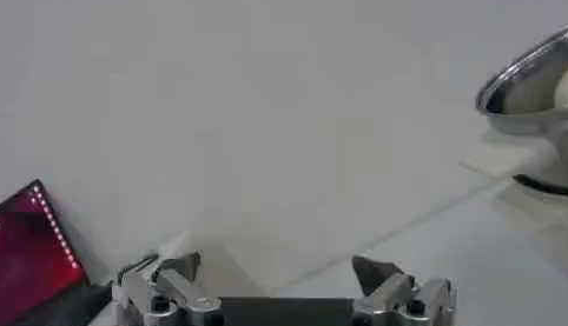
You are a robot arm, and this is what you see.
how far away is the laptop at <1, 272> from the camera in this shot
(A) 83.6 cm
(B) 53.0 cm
(A)
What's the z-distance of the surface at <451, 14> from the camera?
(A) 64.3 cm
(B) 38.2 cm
(A)
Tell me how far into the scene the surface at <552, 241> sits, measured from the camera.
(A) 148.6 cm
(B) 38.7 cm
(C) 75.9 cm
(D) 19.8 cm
(B)
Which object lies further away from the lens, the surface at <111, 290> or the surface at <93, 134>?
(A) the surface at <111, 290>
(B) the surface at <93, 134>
(B)
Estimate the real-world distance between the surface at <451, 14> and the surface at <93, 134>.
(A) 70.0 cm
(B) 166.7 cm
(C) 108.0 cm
(A)
